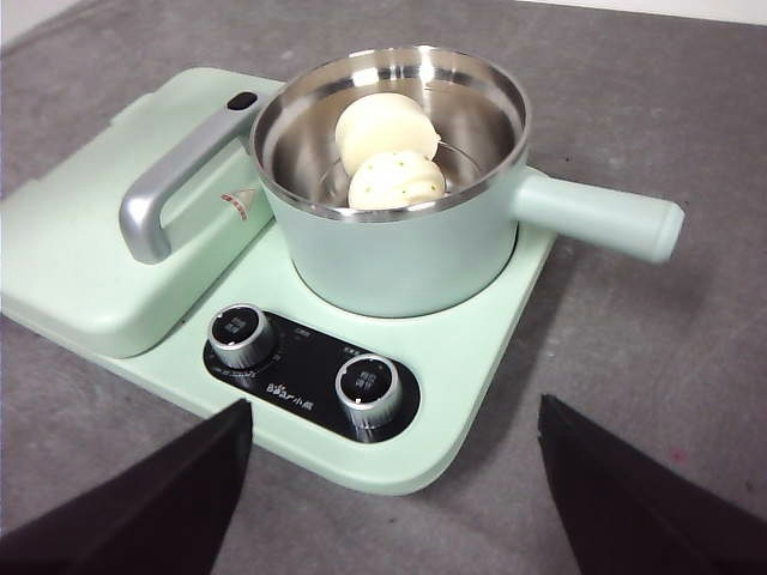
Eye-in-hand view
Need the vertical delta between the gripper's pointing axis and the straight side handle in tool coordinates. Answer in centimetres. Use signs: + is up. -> 0.7
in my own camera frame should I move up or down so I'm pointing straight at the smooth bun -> up
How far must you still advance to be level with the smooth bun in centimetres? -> 24.1
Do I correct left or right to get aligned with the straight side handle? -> right
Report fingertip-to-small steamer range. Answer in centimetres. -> 15.8
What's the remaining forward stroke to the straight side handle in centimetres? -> 16.1
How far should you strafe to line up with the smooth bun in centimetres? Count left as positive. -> 0.7
